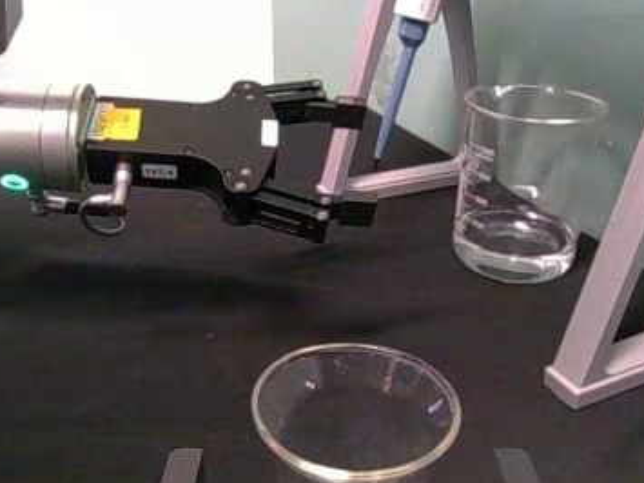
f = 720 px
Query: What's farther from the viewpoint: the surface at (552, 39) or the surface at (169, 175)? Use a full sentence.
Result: Of the surface at (552, 39) and the surface at (169, 175), the one farther from the camera is the surface at (552, 39).
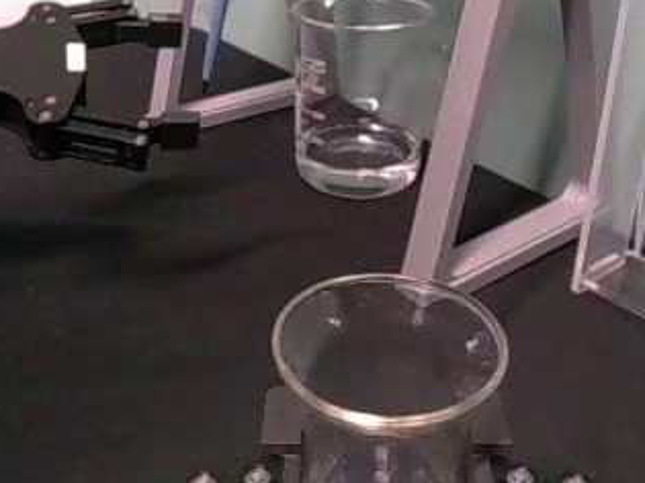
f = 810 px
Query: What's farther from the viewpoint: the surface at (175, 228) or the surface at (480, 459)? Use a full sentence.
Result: Of the surface at (175, 228) and the surface at (480, 459), the one farther from the camera is the surface at (175, 228).
